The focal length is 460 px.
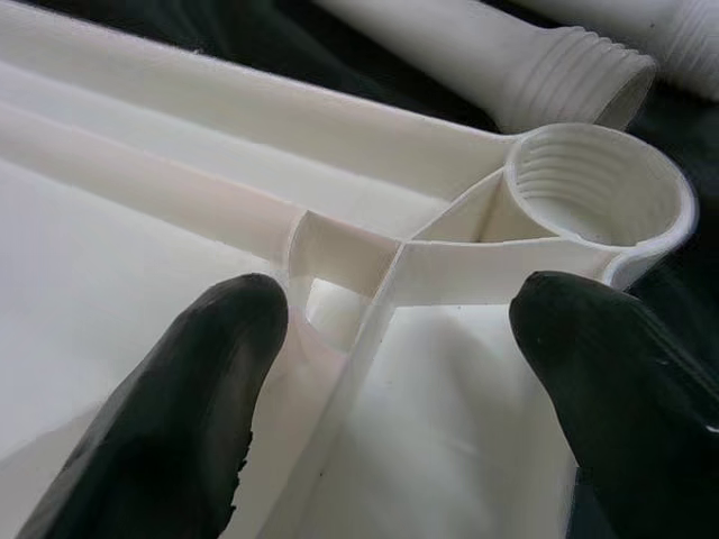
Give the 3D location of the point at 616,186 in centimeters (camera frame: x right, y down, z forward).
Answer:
(8.2, -2.7, 14.7)

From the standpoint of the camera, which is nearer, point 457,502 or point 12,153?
point 457,502

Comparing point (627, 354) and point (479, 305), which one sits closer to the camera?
point (627, 354)

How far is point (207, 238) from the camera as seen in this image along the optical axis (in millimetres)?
159

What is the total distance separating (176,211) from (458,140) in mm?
105

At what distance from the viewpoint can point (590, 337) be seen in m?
0.07

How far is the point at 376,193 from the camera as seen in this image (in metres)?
0.17

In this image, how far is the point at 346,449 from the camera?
11.8cm

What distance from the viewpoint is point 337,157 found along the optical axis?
0.18 m

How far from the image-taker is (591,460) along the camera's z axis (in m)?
0.08

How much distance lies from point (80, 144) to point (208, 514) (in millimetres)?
159

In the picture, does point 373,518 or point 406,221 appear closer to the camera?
point 373,518

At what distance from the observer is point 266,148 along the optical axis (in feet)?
0.61

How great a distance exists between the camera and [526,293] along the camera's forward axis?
99mm

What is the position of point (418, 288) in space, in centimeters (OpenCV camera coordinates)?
(1.6, 0.6, 13.7)

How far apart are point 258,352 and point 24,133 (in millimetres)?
159

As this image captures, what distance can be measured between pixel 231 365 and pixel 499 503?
0.08m

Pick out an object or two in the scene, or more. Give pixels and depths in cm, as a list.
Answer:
- empty threaded socket [602,191]: 15.0 cm
